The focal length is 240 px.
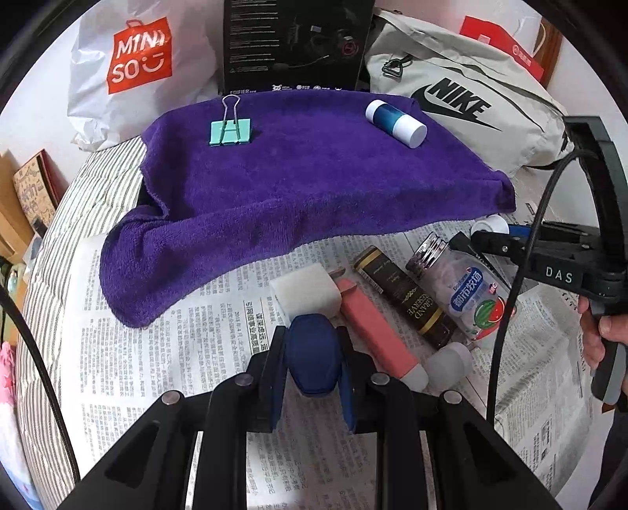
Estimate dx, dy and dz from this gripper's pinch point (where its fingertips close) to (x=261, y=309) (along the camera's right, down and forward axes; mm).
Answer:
(-28, -14, 4)

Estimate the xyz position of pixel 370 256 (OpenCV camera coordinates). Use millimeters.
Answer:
(38, -10, 150)

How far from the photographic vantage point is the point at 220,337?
123 millimetres

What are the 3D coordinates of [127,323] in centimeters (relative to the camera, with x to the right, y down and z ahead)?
(-10.7, 3.0, 10.9)

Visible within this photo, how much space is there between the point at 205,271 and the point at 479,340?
172 mm

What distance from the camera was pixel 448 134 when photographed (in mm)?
230

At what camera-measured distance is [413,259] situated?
0.136m

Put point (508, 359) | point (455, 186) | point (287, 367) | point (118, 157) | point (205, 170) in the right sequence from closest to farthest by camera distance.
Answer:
point (287, 367) → point (508, 359) → point (455, 186) → point (205, 170) → point (118, 157)

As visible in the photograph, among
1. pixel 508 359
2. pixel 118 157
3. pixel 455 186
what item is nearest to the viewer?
pixel 508 359

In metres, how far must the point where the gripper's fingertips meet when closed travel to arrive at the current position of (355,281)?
0.046

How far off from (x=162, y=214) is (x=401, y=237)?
0.170m

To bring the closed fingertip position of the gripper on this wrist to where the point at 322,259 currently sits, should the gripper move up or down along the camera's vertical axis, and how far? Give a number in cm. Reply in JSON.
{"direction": "up", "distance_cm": 4.4}

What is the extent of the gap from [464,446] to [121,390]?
0.162 m

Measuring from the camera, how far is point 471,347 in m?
0.131

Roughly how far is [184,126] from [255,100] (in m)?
0.088

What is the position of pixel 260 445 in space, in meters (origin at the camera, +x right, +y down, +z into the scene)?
(-0.025, 0.084, 0.094)

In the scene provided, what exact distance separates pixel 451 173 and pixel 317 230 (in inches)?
7.58

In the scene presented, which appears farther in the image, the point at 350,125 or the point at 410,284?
the point at 350,125

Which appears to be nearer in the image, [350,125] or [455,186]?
[455,186]

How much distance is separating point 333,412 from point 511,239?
172 millimetres

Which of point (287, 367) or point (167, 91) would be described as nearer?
point (287, 367)

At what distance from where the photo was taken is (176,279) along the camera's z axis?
126mm

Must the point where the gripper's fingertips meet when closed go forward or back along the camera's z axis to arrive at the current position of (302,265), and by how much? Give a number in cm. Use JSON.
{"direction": "forward", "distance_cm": 2.2}

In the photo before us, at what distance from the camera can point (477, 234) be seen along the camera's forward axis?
0.169 m

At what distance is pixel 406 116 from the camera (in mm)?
222

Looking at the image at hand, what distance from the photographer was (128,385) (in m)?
0.098

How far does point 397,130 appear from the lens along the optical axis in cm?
23.2
